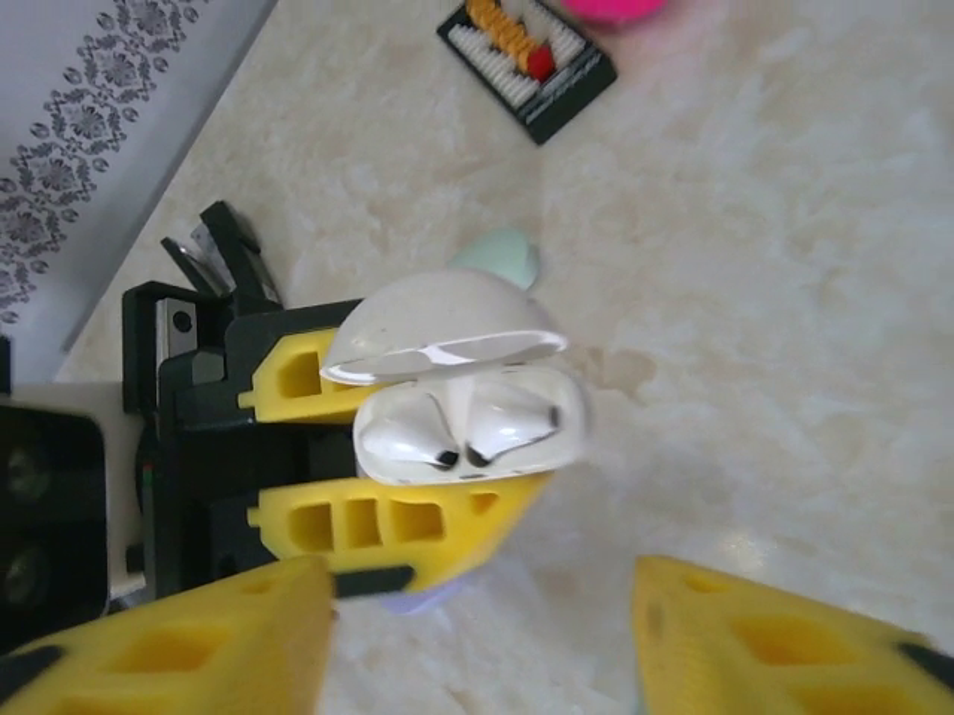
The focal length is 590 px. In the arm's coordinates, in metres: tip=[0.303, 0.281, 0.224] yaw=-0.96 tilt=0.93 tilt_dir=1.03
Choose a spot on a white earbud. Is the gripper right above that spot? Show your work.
White earbud: at (512, 417)
Going straight down, the gripper lands at: (697, 586)
Offset right in the picture ~ 0.004 m
Offset up in the picture ~ 0.028 m
Picture right, in the arm's axes = (cos(yaw), sin(yaw)) = (cos(-0.96), sin(-0.96)) = (0.574, -0.819)
Picture up, in the arm's axes = (-sin(yaw), cos(yaw)) = (0.819, 0.574)
Move = offset right * picture right + offset up * picture up = 0.004 * (0.574, -0.819) + 0.028 * (0.819, 0.574) = (0.025, 0.013) m
Goal = tip + move = (0.303, 0.281) + (0.025, 0.013) = (0.328, 0.294) m
Distance to move = sqrt(0.025**2 + 0.013**2) = 0.028 m
Lined up (within 0.02 m)? 0.028 >= 0.02, so no
